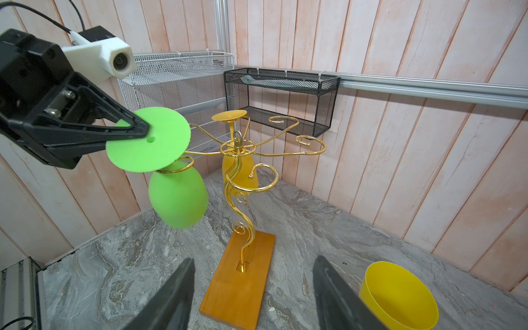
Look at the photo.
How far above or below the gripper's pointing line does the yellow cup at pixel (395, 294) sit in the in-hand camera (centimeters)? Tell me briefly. Moving 22.4 centimetres down aligns it.
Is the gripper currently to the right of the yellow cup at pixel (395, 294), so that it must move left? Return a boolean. False
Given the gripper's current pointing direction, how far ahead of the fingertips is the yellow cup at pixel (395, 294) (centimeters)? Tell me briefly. Still 11.7 centimetres.
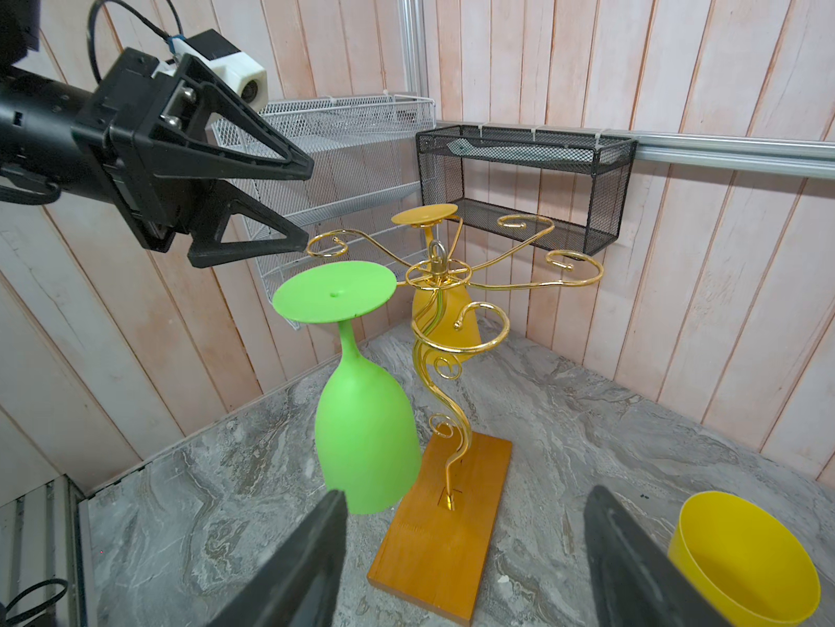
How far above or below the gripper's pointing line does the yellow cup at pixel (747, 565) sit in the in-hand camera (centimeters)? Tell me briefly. Moving 22.0 centimetres down aligns it.
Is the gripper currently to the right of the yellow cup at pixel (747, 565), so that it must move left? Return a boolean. False
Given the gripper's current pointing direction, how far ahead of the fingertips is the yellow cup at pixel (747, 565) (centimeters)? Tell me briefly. Still 11.2 centimetres.
